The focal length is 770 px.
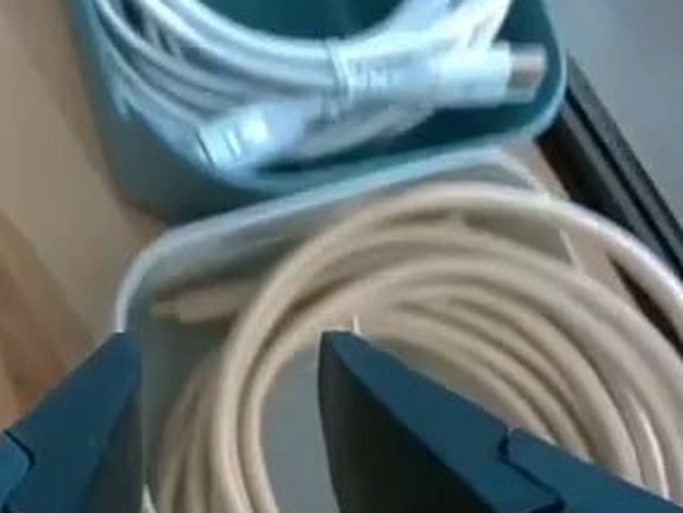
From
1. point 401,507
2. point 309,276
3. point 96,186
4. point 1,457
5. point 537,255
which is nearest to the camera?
point 1,457

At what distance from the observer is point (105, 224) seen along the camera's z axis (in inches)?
9.98

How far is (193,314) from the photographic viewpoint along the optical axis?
8.98 inches

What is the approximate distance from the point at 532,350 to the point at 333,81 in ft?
0.312

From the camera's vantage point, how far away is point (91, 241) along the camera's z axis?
0.249 metres

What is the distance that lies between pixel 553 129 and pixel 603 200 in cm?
3.7

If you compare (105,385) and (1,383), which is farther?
(1,383)

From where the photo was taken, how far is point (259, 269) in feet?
0.709

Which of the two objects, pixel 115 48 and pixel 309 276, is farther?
pixel 115 48

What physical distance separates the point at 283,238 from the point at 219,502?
6.9 centimetres

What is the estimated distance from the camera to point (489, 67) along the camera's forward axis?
9.22 inches

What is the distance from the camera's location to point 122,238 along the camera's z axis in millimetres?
255

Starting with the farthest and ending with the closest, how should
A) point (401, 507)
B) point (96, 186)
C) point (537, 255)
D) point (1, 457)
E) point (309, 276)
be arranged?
point (96, 186)
point (537, 255)
point (309, 276)
point (401, 507)
point (1, 457)

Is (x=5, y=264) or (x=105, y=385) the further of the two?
(x=5, y=264)

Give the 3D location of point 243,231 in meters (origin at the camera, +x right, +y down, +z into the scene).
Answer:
(-0.025, -0.006, 0.191)

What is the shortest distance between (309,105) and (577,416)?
0.382ft

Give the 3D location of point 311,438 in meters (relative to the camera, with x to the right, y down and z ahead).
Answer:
(-0.011, 0.059, 0.257)

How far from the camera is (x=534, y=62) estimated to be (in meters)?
0.236

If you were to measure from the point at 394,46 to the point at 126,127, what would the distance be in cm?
8.2

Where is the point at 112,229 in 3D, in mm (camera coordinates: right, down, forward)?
(-78, -9, 254)

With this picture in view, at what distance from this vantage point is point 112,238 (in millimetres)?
253

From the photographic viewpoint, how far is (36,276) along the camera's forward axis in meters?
0.237

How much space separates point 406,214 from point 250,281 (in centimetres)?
4.7
